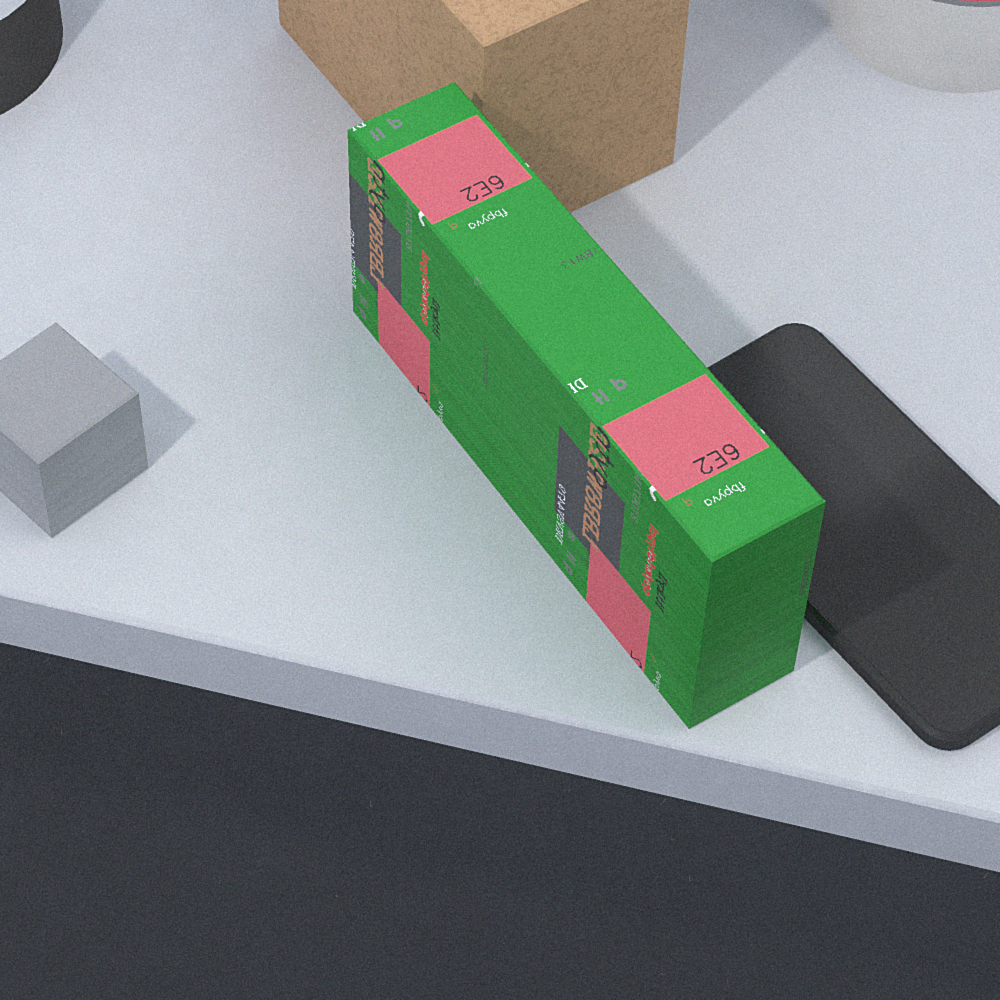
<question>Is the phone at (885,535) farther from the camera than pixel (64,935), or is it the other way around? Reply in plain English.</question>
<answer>Pixel (64,935) is farther.</answer>
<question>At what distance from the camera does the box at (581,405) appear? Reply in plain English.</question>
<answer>It's about 783mm away.</answer>
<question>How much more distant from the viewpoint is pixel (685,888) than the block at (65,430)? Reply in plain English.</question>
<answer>Depth difference is 705mm.</answer>
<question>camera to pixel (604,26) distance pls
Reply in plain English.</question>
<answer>I'd estimate 876mm.</answer>
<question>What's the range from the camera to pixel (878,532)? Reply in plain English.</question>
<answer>That's 853mm.</answer>
